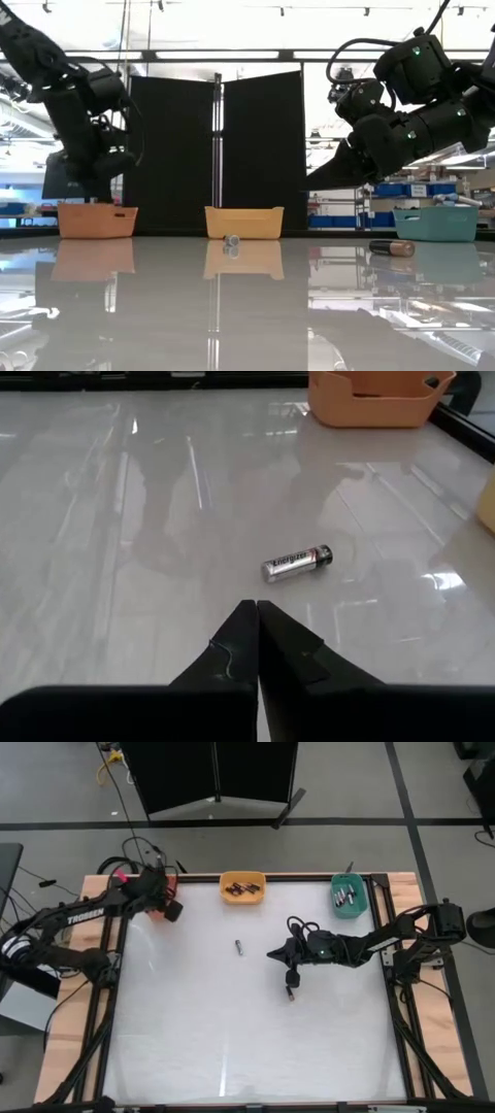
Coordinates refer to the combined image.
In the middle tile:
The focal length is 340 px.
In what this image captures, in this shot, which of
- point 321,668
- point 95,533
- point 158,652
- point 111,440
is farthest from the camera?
point 111,440

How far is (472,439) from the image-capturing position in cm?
39.2

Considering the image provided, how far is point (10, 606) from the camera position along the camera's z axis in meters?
0.190

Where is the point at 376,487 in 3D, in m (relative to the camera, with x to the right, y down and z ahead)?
(0.119, -0.063, 0.319)

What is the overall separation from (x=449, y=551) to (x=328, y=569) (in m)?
0.099

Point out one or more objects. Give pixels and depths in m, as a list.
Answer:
- silvery battery (295, 564): 0.220 m

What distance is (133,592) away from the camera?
0.206 metres

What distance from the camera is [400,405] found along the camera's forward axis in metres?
0.398

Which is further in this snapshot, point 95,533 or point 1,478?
point 1,478

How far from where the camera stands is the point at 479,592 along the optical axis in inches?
9.03

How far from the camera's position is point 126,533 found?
247mm

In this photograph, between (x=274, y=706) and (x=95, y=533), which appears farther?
(x=95, y=533)

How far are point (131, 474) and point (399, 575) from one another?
244 millimetres

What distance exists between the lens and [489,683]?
18.1 cm

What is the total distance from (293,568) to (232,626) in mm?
140

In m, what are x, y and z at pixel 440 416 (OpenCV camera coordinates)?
(0.238, -0.175, 0.433)

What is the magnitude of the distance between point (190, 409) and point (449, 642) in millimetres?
391

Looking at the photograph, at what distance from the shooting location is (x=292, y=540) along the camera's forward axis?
255 mm
